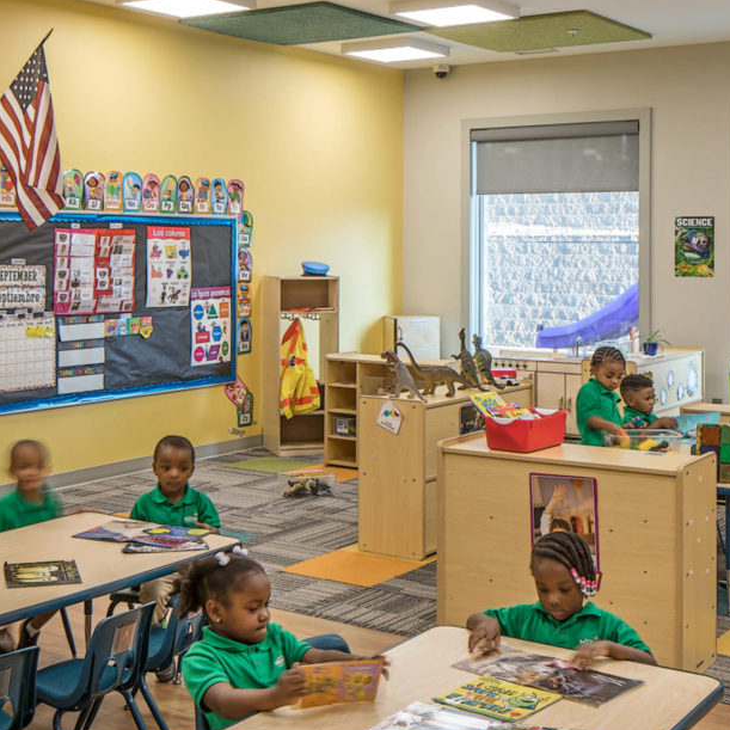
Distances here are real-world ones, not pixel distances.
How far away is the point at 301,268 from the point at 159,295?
1766 mm

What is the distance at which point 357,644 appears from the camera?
5337mm

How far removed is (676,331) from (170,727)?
23.1ft

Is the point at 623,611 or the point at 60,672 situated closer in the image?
the point at 60,672

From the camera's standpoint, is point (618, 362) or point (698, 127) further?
point (698, 127)

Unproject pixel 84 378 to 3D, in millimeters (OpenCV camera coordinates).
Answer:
(-2025, 96, 8716)

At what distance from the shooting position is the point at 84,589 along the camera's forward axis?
3837 millimetres

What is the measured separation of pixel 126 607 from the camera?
5643 millimetres

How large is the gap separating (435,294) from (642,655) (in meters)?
8.87

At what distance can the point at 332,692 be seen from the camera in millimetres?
2707

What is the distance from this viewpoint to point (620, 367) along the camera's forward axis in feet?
20.7

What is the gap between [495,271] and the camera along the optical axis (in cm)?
1161

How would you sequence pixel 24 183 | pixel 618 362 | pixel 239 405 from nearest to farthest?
pixel 618 362 < pixel 24 183 < pixel 239 405

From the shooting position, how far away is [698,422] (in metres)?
6.45

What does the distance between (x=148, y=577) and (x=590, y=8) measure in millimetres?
5978

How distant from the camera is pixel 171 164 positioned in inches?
366

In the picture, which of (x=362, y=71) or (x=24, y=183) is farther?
(x=362, y=71)

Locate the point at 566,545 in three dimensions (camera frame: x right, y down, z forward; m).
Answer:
(0.56, 0.50, 3.31)

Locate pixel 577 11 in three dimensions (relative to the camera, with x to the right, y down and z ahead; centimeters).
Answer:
(151, -252, 858)

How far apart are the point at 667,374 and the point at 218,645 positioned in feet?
23.2

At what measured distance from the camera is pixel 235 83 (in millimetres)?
9879

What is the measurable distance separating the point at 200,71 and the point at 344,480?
342 centimetres

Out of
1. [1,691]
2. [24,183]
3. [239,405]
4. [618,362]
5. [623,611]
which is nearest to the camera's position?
[1,691]
